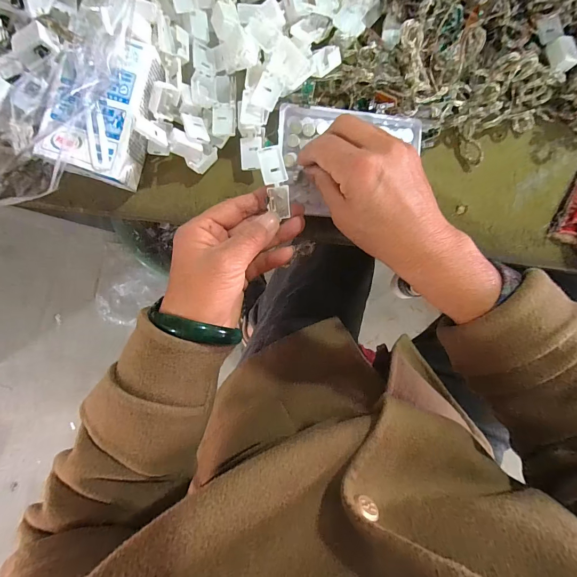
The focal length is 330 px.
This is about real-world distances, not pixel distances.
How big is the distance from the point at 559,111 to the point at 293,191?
0.273m

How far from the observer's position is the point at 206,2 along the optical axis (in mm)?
271

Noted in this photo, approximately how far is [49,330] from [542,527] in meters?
1.133

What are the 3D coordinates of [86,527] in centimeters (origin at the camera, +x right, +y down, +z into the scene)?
(-14.2, 16.8, 23.0)

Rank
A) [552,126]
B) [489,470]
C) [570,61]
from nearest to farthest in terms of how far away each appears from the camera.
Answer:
[489,470], [570,61], [552,126]

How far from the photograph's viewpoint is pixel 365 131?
23.5 centimetres

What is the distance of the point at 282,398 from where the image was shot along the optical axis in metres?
0.360

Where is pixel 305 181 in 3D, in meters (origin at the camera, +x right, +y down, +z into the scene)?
(0.015, -0.096, 0.292)

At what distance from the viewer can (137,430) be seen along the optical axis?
0.228 m

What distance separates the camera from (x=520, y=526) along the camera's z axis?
17.1 centimetres

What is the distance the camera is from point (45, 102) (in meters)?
0.236

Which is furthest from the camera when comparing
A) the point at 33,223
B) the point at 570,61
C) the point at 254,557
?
the point at 33,223

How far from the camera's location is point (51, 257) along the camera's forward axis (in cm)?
94.1

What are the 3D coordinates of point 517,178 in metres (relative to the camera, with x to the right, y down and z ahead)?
(0.227, -0.109, 0.324)

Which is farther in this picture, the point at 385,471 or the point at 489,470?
the point at 489,470

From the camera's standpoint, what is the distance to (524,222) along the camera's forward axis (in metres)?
0.325

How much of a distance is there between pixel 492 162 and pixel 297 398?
311 millimetres

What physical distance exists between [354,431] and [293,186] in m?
0.205

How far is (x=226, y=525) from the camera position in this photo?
0.174m

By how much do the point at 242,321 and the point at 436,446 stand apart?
1.891ft

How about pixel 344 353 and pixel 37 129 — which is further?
pixel 344 353

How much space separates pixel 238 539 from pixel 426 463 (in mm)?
138
